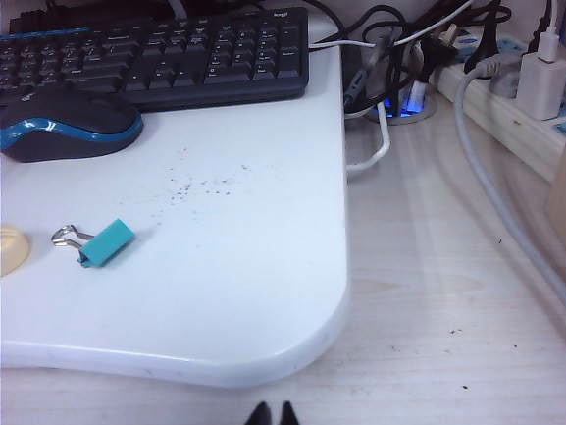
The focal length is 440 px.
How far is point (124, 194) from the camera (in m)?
0.275
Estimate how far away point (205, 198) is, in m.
0.265
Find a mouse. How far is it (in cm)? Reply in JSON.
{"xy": [55, 123], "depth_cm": 29.4}
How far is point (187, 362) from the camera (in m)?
0.183
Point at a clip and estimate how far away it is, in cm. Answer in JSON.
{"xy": [103, 245], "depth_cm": 22.3}
